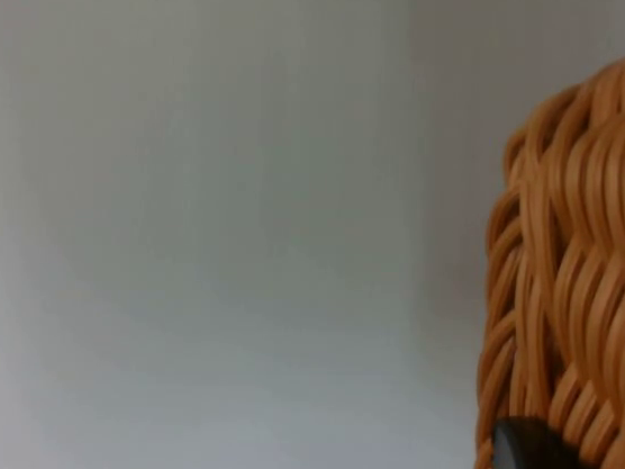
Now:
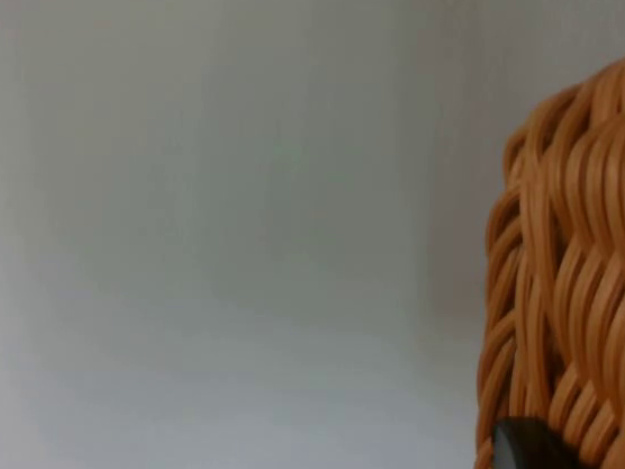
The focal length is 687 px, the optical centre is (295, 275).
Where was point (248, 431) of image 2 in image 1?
[229, 418]
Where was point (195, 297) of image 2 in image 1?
[166, 286]
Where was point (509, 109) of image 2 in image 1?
[485, 77]
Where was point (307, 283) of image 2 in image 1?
[282, 267]
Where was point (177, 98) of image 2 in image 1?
[135, 82]
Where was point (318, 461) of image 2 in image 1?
[303, 445]
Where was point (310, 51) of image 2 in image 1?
[273, 26]
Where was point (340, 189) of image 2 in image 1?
[311, 168]
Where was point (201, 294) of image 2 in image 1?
[173, 282]
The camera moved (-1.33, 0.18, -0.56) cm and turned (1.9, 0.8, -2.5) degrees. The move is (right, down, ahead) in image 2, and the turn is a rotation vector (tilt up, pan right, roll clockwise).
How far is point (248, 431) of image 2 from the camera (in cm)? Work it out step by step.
Same point in image 1: (229, 418)
Lens distortion: small
With the camera's turn undone = (229, 418) rotated by (-1.9, -0.8, 2.5) degrees = (212, 439)
Disparity in x = 212 − 248 = -36 px
Pixels from centre = 212 − 295 = -83 px
Depth = (focal length × move right − pixels from centre × move ahead) / disparity = (687 × (-1.33) − (-83) × (-0.56)) / (-36) = (-913.71 − 46.48) / (-36) = -960.19 / (-36) = 26.7 cm
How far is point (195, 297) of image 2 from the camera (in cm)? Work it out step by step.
Same point in image 1: (166, 286)
Lens distortion: small
With the camera's turn undone = (166, 286) rotated by (-1.9, -0.8, 2.5) degrees = (155, 303)
Disparity in x = 155 − 195 = -40 px
Pixels from centre = 155 − 295 = -140 px
Depth = (focal length × move right − pixels from centre × move ahead) / disparity = (687 × (-1.33) − (-140) × (-0.56)) / (-40) = (-913.71 − 78.4) / (-40) = -992.11 / (-40) = 24.8 cm
